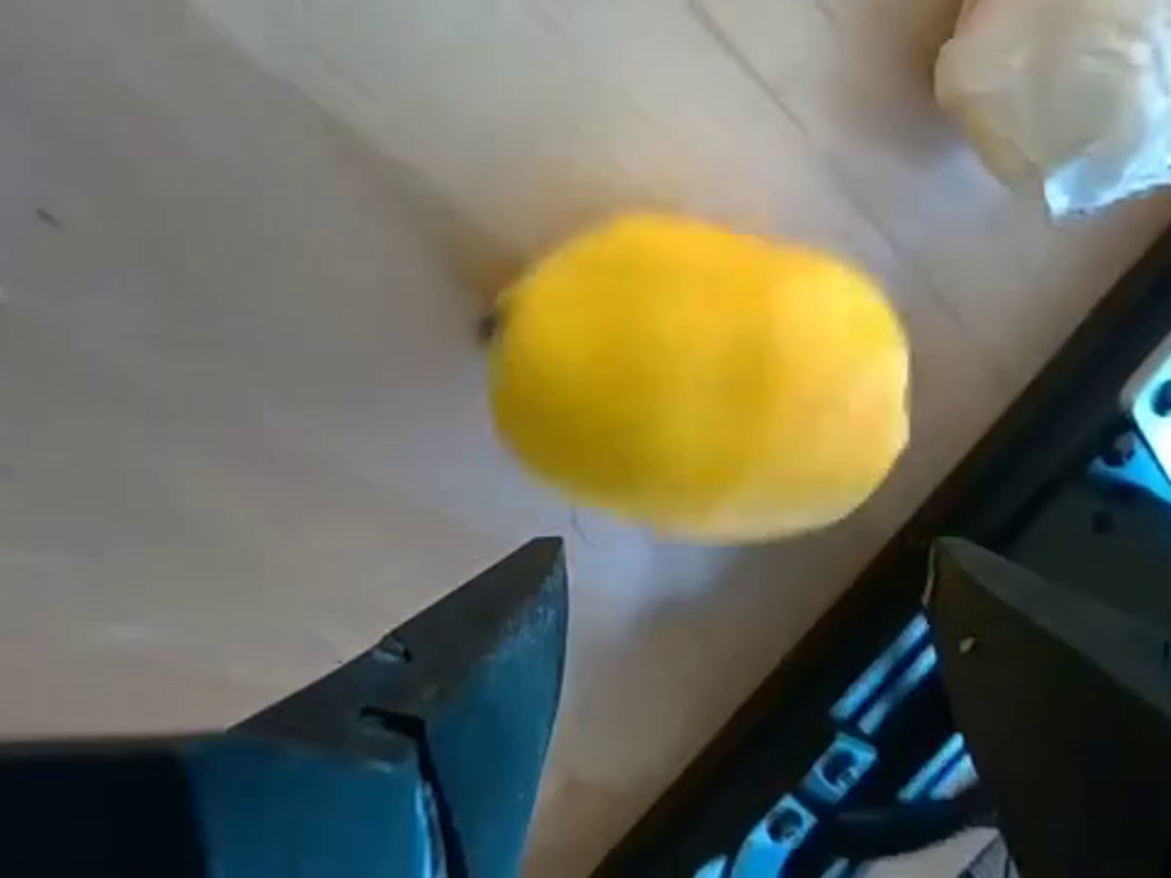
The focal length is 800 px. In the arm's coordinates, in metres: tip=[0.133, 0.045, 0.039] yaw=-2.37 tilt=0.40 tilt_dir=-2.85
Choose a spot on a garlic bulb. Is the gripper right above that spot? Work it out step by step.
Garlic bulb: pixel (1086, 84)
Spot straight below the gripper: (748, 542)
Offset right in the picture: about 0.064 m
Offset up in the picture: about 0.056 m
Picture right, in the arm's axes = (cos(yaw), sin(yaw)) = (cos(-2.37), sin(-2.37)) = (-0.717, -0.697)
Picture up, in the arm's axes = (-sin(yaw), cos(yaw)) = (0.697, -0.717)
Move = offset right * picture right + offset up * picture up = 0.064 * (-0.717, -0.697) + 0.056 * (0.697, -0.717) = (-0.007, -0.085) m
Target = tip + move = (0.133, 0.045) + (-0.007, -0.085) = (0.126, -0.040) m
Length of the move = sqrt((-0.007)^2 + (-0.085)^2) = 0.085 m
Lined up (within 0.02 m)? 0.085 >= 0.02, so no
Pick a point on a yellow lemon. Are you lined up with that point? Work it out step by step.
Yellow lemon: pixel (701, 352)
Spot straight below the gripper: (748, 542)
Offset right in the picture: about -0.005 m
Offset up in the picture: about 0.028 m
Picture right, in the arm's axes = (cos(yaw), sin(yaw)) = (cos(-2.37), sin(-2.37)) = (-0.717, -0.697)
Picture up, in the arm's axes = (-sin(yaw), cos(yaw)) = (0.697, -0.717)
Move = offset right * picture right + offset up * picture up = -0.005 * (-0.717, -0.697) + 0.028 * (0.697, -0.717) = (0.023, -0.017) m
Target = tip + move = (0.133, 0.045) + (0.023, -0.017) = (0.156, 0.028) m
Length of the move = sqrt(0.023^2 + (-0.017)^2) = 0.029 m
Lined up (within 0.02 m)? 0.029 >= 0.02, so no
